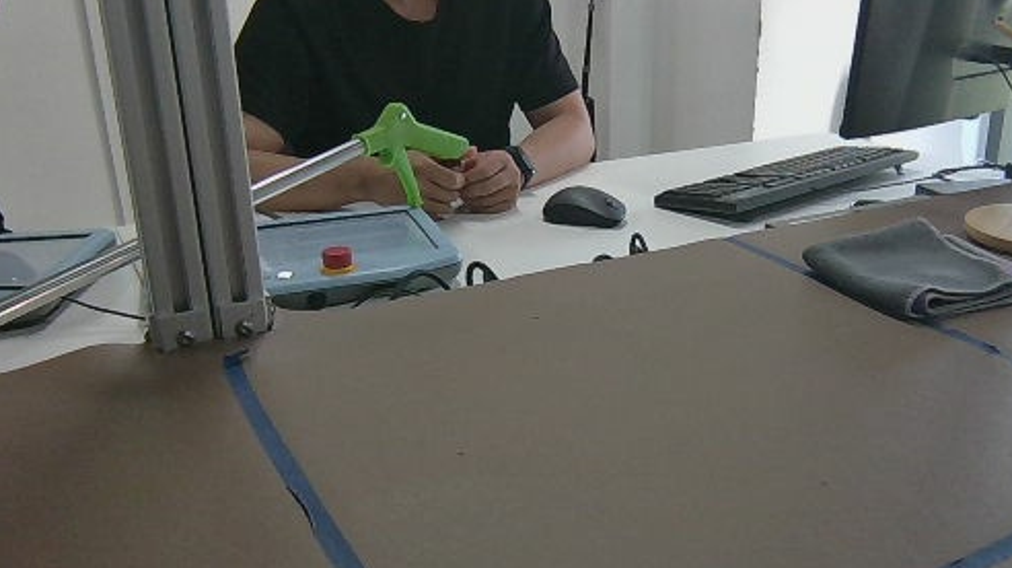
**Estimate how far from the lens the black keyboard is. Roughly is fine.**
121 cm.

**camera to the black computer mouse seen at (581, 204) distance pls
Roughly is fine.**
119 cm.

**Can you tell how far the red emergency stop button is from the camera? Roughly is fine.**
92 cm.

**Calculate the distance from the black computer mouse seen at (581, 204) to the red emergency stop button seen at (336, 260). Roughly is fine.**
37 cm.

